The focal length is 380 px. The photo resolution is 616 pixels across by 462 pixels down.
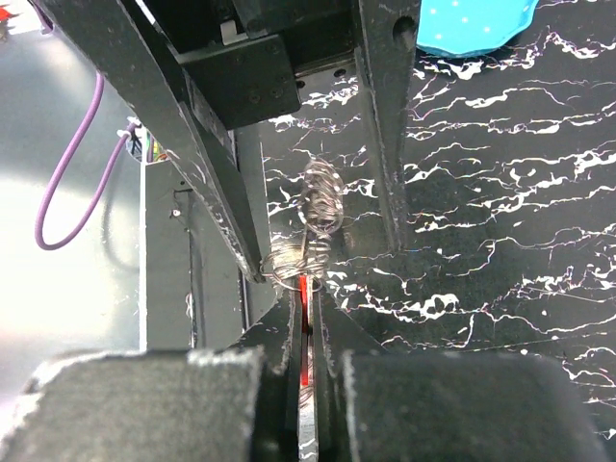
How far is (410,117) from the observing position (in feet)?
1.610

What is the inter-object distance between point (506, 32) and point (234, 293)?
491mm

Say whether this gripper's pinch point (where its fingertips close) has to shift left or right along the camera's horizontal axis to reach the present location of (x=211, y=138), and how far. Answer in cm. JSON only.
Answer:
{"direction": "left", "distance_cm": 3.7}

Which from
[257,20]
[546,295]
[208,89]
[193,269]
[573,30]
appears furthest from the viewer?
[573,30]

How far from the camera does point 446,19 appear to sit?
1.694 ft

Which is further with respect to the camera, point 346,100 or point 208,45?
point 346,100

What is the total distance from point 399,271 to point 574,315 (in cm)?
18.7

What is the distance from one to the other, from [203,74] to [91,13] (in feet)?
0.162

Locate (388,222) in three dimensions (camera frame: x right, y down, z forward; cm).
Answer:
(3.0, -0.5, 14.9)

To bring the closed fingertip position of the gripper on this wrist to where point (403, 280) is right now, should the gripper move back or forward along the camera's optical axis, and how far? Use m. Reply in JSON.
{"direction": "forward", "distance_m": 0.282}

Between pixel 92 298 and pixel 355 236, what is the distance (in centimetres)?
34.1

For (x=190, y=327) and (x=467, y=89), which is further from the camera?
(x=467, y=89)

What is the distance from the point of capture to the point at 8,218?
0.527 metres

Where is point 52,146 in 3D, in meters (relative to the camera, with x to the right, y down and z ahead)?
(-0.386, -0.131, 0.554)

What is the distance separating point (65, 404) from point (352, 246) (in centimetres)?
42.6

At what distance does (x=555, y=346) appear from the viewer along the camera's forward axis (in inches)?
15.39

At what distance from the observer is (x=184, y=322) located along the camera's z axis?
1.469 feet

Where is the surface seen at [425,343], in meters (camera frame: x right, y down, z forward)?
(0.124, 0.117, 0.408)

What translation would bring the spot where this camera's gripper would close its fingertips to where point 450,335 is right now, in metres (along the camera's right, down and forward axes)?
(0.153, 0.090, 0.259)

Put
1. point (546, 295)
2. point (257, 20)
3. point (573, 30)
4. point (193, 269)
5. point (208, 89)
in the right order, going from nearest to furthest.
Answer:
point (257, 20) < point (208, 89) < point (546, 295) < point (193, 269) < point (573, 30)

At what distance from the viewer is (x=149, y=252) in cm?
48.0

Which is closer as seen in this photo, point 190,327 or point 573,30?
point 190,327

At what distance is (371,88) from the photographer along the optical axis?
0.412ft

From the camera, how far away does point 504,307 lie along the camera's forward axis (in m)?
0.409

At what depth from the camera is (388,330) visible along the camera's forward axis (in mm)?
418

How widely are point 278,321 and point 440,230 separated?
0.381 m

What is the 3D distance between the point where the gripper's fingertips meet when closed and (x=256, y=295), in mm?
317
